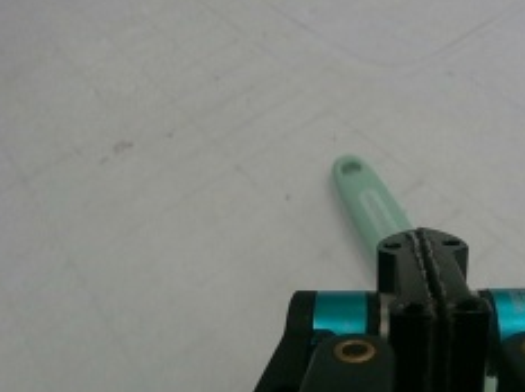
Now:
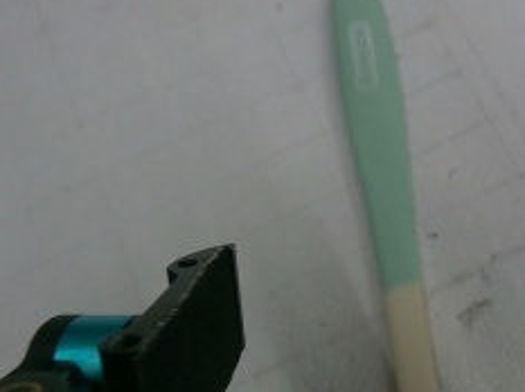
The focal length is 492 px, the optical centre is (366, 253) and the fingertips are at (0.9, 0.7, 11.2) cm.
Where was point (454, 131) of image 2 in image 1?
[475, 256]
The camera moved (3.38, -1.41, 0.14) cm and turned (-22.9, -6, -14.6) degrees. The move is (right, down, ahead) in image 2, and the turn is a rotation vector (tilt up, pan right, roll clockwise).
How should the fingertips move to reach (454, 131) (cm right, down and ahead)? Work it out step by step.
In image 1: (475, 256)
Lens distortion: small
With the camera's turn undone = (475, 256) rotated by (22.9, 6, 14.6) degrees = (563, 87)
Parallax in x = 563 - 454 = 109 px
Pixels from centre = 563 - 366 = 197 px
Depth = (focal length · move right - pixels from centre · move ahead) / parallax = (492 · 3.38 - 197 · 0.14) / 109 = (1662.96 - 27.58) / 109 = 1635.38 / 109 = 15.0 cm
Right of the camera = (x - centre x) · depth / focal length = (454 - 366) · 15.0 / 492 = 2.7 cm
Down from the camera = (y - centre y) · depth / focal length = (131 - 253) · 15.0 / 492 = -3.7 cm
From the fingertips = (right, down, depth) - fingertips = (2.7, -3.7, 15.0) - (0.9, 0.7, 11.2) = (1.8, -4.4, 3.8) cm
Between the fingers? no
